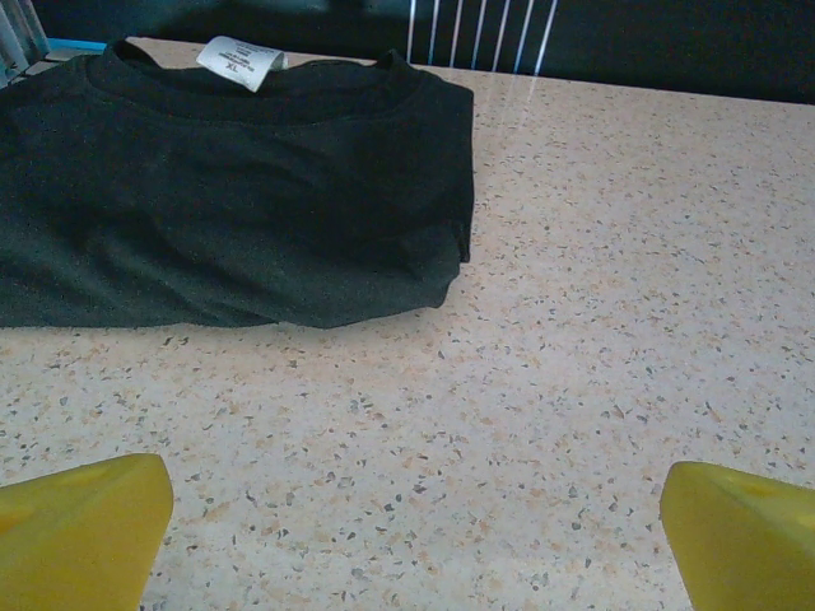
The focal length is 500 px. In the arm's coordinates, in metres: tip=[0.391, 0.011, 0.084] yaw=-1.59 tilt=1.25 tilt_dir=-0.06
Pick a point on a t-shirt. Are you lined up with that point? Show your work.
T-shirt: pixel (229, 204)
Going straight down, the gripper lands at: (388, 594)
Error right in the image: about -0.071 m
Error up in the image: about 0.127 m
Image right, in the arm's axes = (cos(yaw), sin(yaw)) = (cos(-1.59), sin(-1.59)) = (-0.019, -1.000)
Image up, in the arm's axes = (-sin(yaw), cos(yaw)) = (1.000, -0.019)
Move = error right * image right + error up * image up = -0.071 * (-0.019, -1.000) + 0.127 * (1.000, -0.019) = (0.128, 0.069) m
Goal = tip + move = (0.391, 0.011) + (0.128, 0.069) = (0.519, 0.080) m
Length of the move = sqrt(0.128^2 + 0.069^2) = 0.145 m
Lined up (within 0.02 m)? 0.145 >= 0.02, so no
